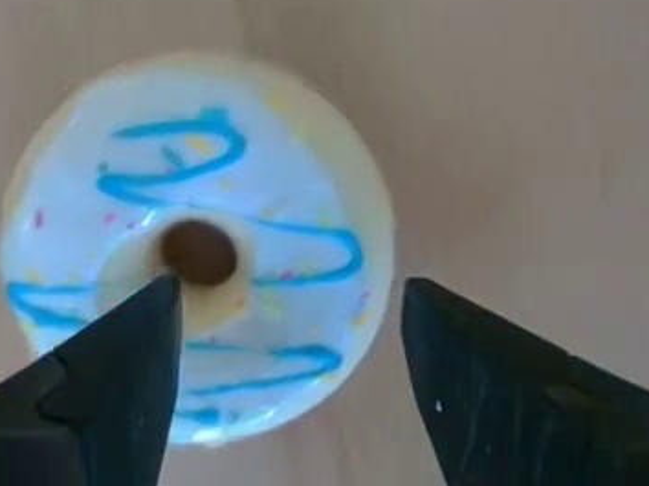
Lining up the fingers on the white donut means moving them 1.9 centimeters left and 3.0 centimeters up.
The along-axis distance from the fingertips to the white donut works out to 1.4 centimeters.
